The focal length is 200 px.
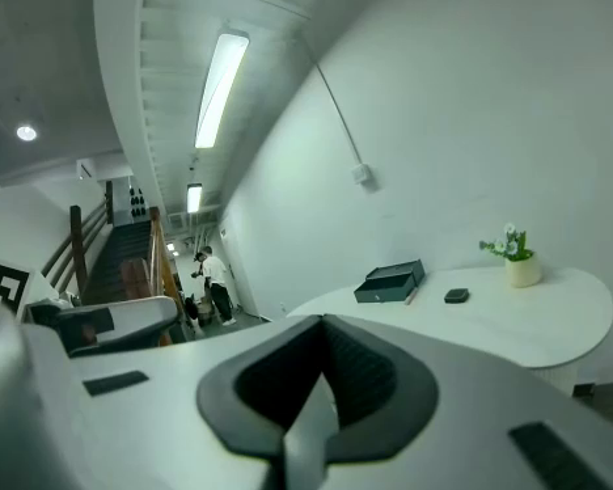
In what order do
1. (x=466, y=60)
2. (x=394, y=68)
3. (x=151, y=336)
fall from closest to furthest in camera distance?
(x=151, y=336), (x=466, y=60), (x=394, y=68)

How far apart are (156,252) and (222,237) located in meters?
2.002

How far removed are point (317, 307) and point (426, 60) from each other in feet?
4.163

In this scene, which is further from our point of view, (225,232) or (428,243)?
(225,232)

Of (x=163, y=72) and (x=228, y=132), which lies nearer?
(x=163, y=72)

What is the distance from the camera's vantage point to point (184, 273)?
162.82 inches

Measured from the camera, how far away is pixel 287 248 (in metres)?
1.947

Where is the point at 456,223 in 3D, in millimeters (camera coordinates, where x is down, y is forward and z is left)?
(-76, 689, -622)

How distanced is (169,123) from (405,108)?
220.2 centimetres

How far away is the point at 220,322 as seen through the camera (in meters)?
3.964

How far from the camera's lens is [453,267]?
744 mm

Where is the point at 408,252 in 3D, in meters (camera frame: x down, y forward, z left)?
(0.045, 0.918, -0.505)

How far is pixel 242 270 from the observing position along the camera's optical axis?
3578 mm

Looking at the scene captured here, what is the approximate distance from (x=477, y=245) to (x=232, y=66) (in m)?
1.630

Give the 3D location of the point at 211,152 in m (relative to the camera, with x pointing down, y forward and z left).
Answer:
(-1.252, 2.444, 1.347)

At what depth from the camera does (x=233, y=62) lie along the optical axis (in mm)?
873

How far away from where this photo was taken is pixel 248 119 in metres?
1.993

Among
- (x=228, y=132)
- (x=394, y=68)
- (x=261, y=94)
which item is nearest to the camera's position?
(x=394, y=68)

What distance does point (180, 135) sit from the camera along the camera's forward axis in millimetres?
1868

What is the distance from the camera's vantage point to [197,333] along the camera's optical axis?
3.697 metres

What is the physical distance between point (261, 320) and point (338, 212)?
9.559ft

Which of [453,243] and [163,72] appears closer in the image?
[453,243]

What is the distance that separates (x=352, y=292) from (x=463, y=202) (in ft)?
2.237
